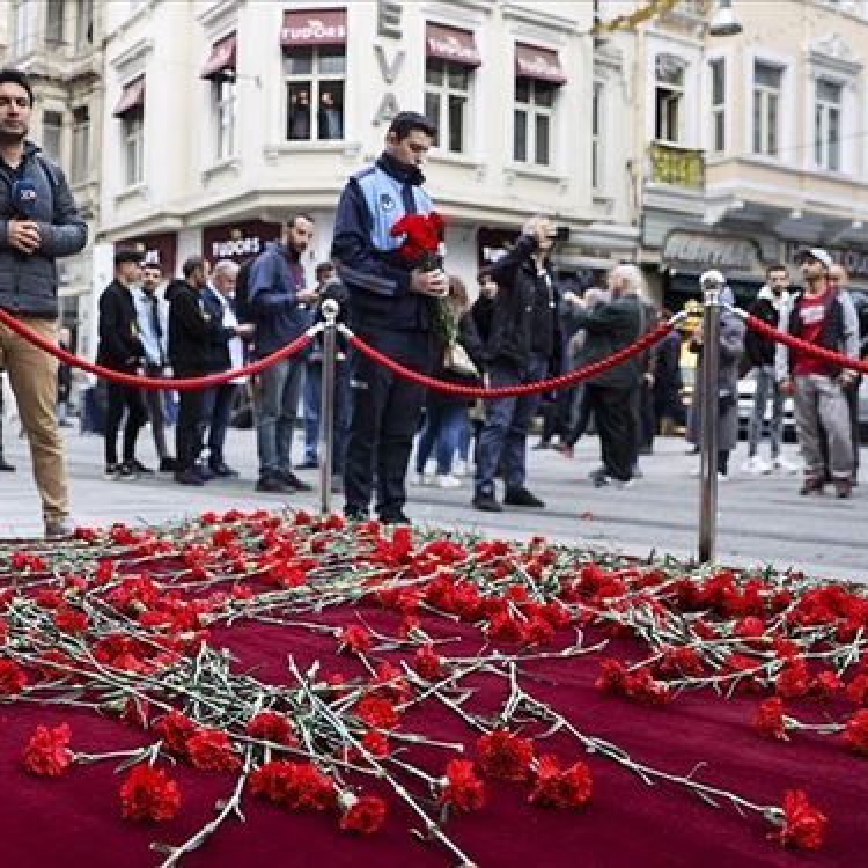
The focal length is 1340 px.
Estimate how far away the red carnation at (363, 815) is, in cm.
207.4
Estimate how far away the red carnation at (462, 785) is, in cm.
215.8
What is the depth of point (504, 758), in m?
2.367
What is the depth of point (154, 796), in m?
2.090
